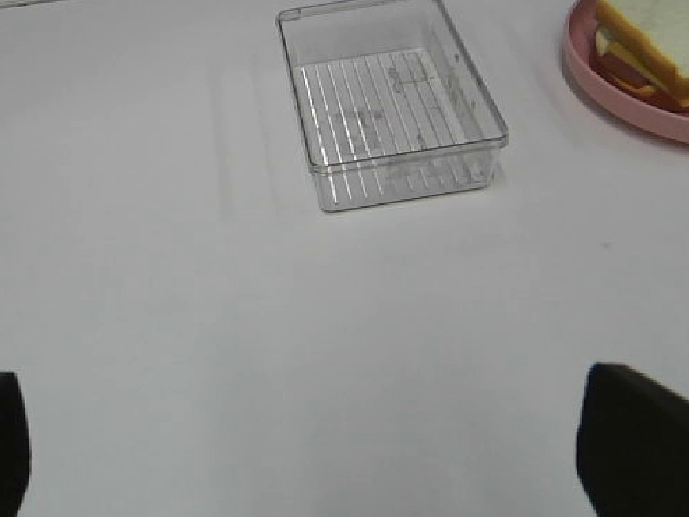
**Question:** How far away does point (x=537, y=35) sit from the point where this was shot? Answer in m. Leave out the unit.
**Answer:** 0.605

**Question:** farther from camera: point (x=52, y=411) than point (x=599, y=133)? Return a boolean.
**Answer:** False

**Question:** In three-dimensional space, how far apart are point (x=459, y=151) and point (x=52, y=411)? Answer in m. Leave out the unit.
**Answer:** 0.298

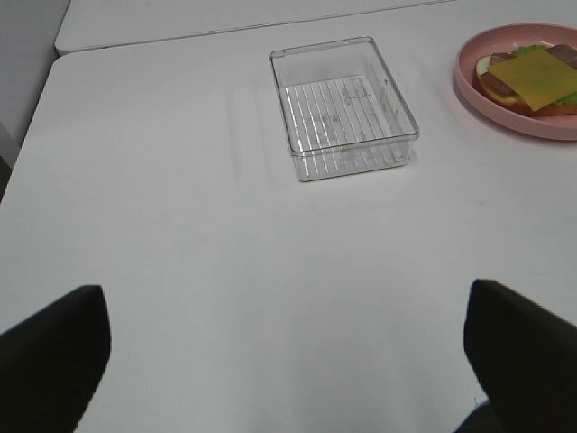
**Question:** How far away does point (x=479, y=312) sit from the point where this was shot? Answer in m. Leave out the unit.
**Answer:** 0.114

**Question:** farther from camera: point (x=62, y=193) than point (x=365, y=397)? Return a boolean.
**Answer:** True

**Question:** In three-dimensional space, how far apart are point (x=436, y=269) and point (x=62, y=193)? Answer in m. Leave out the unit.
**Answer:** 0.402

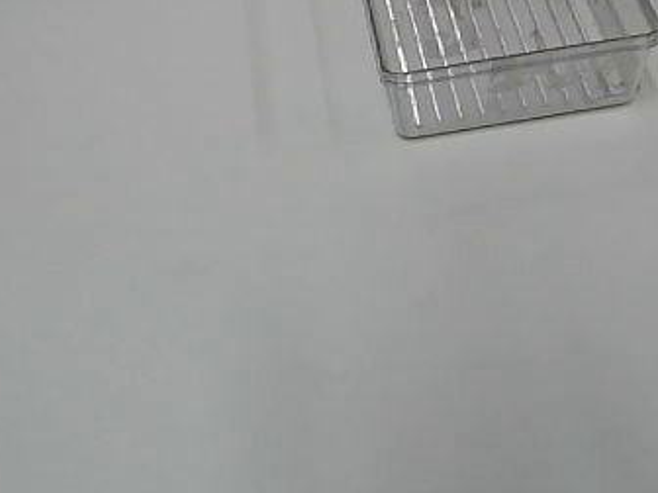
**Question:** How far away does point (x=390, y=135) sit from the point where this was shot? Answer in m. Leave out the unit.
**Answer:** 0.483

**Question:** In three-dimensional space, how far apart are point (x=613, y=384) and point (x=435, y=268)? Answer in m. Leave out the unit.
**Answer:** 0.091

